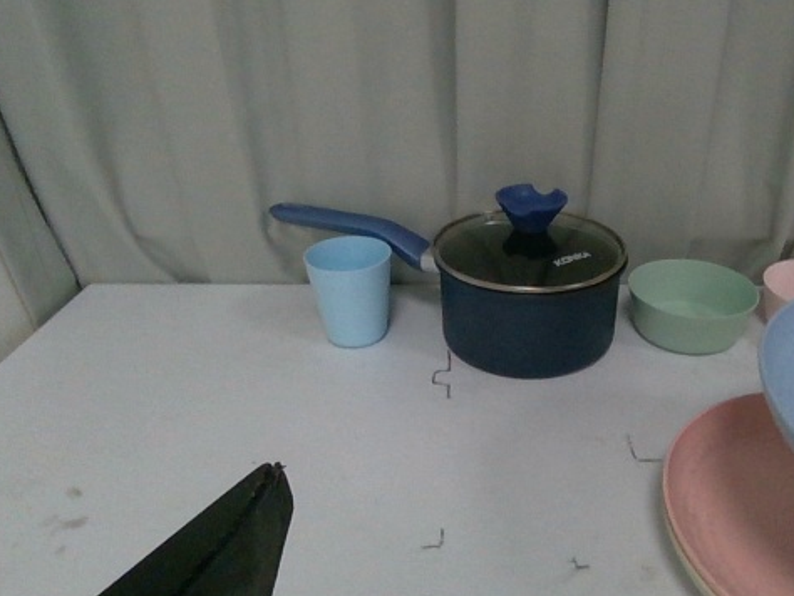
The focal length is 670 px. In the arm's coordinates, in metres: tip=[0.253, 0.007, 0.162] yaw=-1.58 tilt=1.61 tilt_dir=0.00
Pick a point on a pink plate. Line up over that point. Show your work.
Pink plate: at (756, 536)
Spot straight below the gripper: below the image
Gap right in the image ≈ 0.160 m
Gap up in the image ≈ 0.220 m
Image right, in the arm's axes = (cos(yaw), sin(yaw)) = (cos(-1.58), sin(-1.58)) = (-0.009, -1.000)
Image up, in the arm's axes = (-sin(yaw), cos(yaw)) = (1.000, -0.009)
Move = gap right × image right + gap up × image up = 0.160 × (-0.009, -1.000) + 0.220 × (1.000, -0.009) = (0.219, -0.162) m
Target = tip + move = (0.253, 0.007) + (0.219, -0.162) = (0.472, -0.155) m
Length of the move = √(0.219² + (-0.162)²) = 0.272 m
Lined up before the move (within 0.02 m)? 0.272 ≥ 0.02, so no
